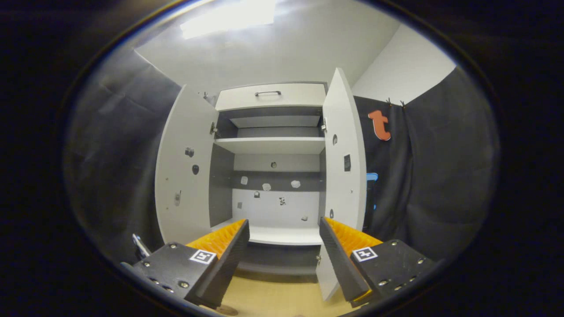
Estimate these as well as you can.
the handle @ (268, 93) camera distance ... 56.3 centimeters
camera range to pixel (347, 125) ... 28.6 centimeters
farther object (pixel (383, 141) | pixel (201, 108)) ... Pixel (383, 141)
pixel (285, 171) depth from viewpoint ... 79.8 centimeters
